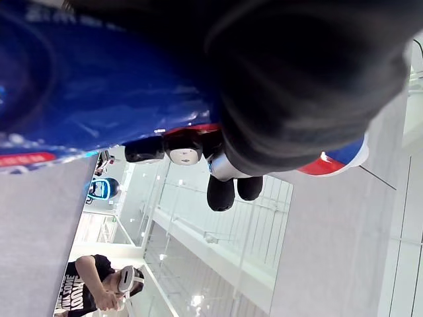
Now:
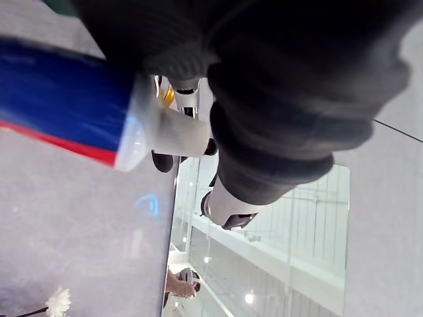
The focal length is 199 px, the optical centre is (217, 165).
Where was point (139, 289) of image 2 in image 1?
[26, 291]
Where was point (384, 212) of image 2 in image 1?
[320, 231]
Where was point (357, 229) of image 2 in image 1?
[293, 245]
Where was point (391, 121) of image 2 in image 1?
hidden
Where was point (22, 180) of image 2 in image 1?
out of view
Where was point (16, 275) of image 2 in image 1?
out of view
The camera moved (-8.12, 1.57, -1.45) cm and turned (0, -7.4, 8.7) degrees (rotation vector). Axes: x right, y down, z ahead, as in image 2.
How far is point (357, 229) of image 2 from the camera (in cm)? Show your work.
Match in image 1: (293, 245)
Lens distortion: small
With the camera's turn undone = (293, 245) rotated by (0, 7.4, -8.7) degrees = (336, 235)
Disparity in x = 336 - 357 = -21 px
Pixels from centre = 336 - 217 = 119 px
Depth = (focal length * move right - pixels from centre * move ahead) / disparity = (199 * (-8.12) - 119 * (-1.45)) / (-21) = (-1615.88 - (-172.55)) / (-21) = -1443.33 / (-21) = 68.7 cm
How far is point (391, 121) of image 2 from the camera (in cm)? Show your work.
Match in image 1: hidden, so can't triangulate
Depth by eye ~ 76.7 cm
